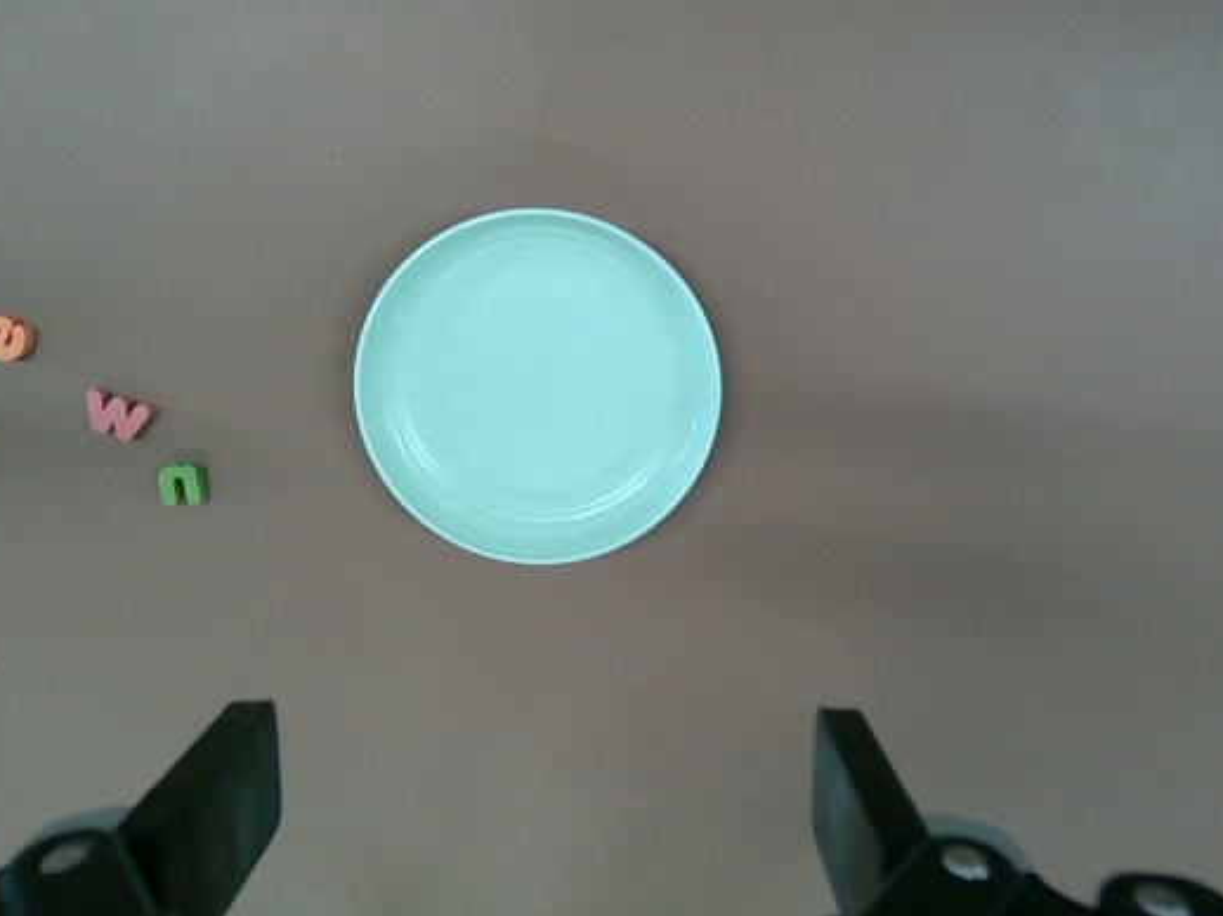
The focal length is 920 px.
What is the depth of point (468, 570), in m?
0.548
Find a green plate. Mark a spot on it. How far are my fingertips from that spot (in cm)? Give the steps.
Where the fingertips would meet: pixel (554, 728), depth ≈ 16.4 cm
Green plate: pixel (541, 390), depth ≈ 51.9 cm
Forward = object depth − fingertip depth = 51.9 − 16.4 = 35.5 cm
Right of the fingertips ≈ -3.1 cm
Down from the fingertips ≈ -6.3 cm
Total distance = √(forward² + right² + down²) = √(35.5² + (-3.1)² + (-6.3)²) = 36.2 cm
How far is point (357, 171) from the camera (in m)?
0.494
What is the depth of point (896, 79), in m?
0.482
